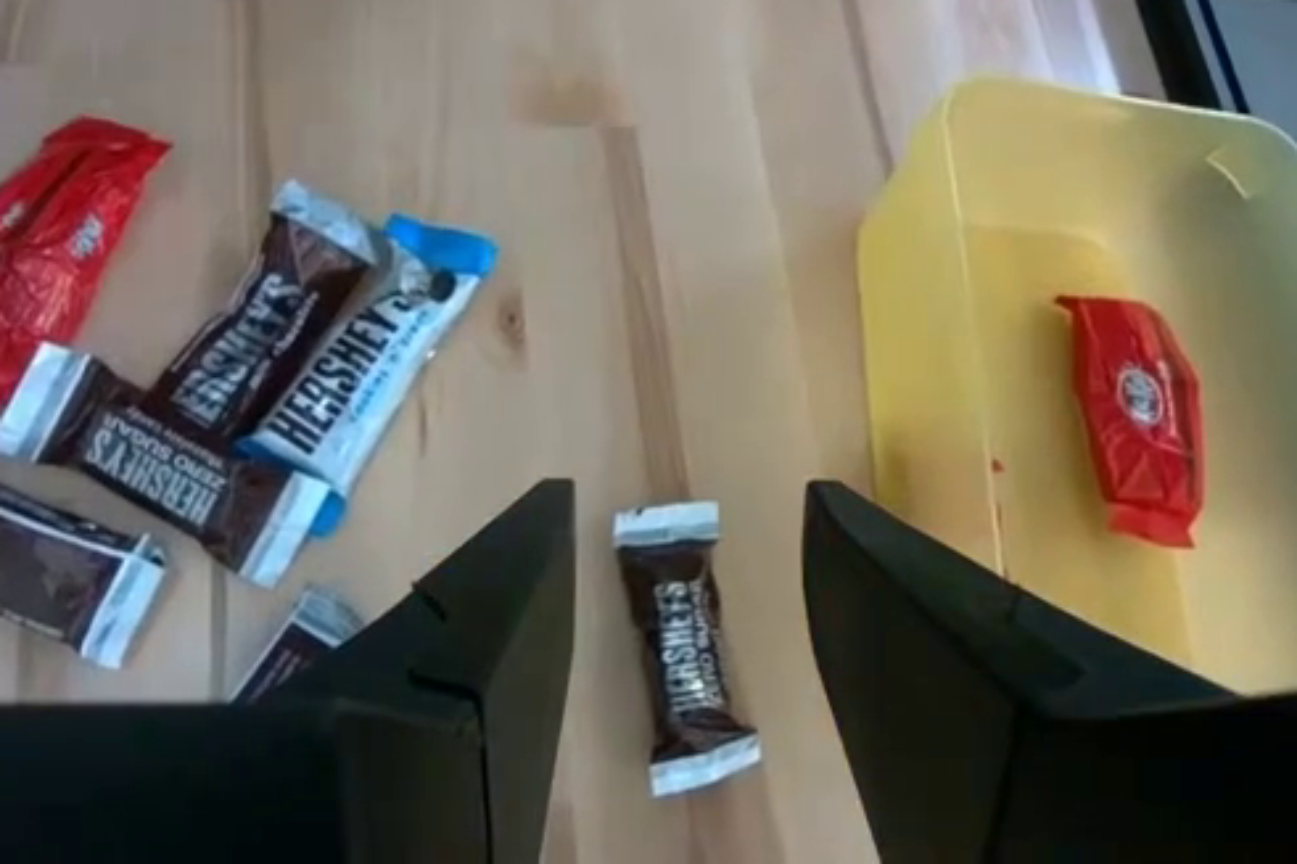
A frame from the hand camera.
**Question:** Take the yellow tub at (1063, 191) as the reference point: in the frame, is the red candy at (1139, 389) up or down from it?
**Answer:** Down.

**Question:** Would a 3.5 in gap between the fingers be too small for the red candy? (Y/N)
**Answer:** N.

**Question:** With the wrist camera held in place, toward which side should the red candy be moved to centre it horizontally in the image?
**Answer:** Left.

